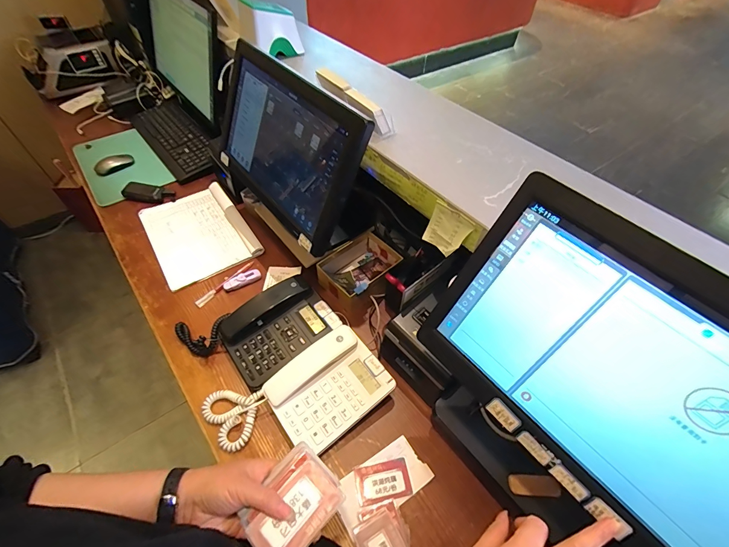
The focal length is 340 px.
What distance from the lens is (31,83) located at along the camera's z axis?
1.489 metres

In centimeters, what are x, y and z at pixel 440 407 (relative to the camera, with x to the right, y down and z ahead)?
(12.4, 22.0, 56.3)

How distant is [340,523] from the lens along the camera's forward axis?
525 millimetres

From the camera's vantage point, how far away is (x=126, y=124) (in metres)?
1.264

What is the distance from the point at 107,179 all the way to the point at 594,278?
1306mm

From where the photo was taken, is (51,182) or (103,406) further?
(51,182)

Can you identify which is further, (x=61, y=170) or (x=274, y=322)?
(x=61, y=170)

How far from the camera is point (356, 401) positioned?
586 millimetres

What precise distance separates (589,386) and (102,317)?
202.0cm

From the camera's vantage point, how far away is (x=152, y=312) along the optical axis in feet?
2.461

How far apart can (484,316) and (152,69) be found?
1.705 metres

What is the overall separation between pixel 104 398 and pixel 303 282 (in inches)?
52.50

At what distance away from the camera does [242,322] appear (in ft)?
2.185

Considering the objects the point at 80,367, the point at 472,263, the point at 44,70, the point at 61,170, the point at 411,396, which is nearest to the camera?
the point at 472,263

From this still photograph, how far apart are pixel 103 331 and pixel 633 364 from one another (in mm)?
1944

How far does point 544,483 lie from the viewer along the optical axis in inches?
18.82

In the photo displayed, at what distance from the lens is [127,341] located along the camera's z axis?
5.109ft

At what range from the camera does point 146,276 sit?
2.645 ft

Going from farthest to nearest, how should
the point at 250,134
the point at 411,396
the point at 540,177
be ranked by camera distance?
the point at 250,134 > the point at 411,396 > the point at 540,177

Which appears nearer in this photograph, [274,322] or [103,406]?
[274,322]

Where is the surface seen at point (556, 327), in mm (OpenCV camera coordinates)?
(203, 57, 362)

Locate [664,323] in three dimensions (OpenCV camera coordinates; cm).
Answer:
(26.7, 4.4, 30.5)

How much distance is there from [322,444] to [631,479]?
404 mm
